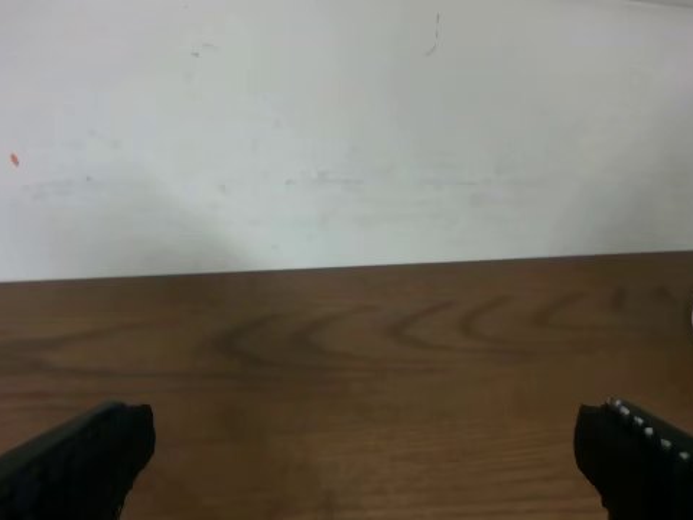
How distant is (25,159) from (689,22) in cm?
63.5

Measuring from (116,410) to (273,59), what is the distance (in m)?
0.37

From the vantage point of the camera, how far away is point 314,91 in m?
0.43

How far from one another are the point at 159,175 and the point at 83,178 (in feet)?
0.23

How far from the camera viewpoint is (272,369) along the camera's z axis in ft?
1.68

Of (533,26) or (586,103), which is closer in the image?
(533,26)

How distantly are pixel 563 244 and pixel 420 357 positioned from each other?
29.6cm

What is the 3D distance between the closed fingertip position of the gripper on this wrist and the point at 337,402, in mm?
417

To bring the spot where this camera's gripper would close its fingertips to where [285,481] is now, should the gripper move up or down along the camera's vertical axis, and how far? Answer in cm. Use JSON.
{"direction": "down", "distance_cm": 17.2}

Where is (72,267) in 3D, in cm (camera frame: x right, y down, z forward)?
(-30.7, 0.9, 53.9)

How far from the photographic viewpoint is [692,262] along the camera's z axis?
0.73m

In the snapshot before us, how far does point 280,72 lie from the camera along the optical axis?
1.340ft

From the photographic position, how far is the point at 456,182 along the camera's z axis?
541 millimetres

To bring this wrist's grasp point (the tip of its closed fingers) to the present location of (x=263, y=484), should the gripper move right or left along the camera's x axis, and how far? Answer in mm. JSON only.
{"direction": "left", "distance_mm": 79}

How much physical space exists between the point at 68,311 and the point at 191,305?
0.419 ft

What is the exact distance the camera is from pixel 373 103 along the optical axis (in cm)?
44.6

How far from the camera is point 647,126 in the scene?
1.725 feet

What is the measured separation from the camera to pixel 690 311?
65.6 centimetres

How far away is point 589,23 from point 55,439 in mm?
502

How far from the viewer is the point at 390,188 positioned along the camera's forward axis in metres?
0.53

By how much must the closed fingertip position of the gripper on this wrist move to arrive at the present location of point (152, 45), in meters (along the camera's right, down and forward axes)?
(-0.156, -0.203, 0.280)

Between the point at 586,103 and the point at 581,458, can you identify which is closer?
the point at 581,458

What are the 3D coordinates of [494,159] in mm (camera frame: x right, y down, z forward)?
(168, -113, 524)

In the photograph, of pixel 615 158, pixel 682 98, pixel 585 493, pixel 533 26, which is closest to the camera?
pixel 533 26

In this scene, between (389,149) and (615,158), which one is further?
(615,158)

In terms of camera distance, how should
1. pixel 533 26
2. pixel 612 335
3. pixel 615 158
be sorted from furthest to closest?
pixel 612 335
pixel 615 158
pixel 533 26

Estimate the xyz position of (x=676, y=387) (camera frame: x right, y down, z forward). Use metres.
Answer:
(0.414, 0.160, 0.565)
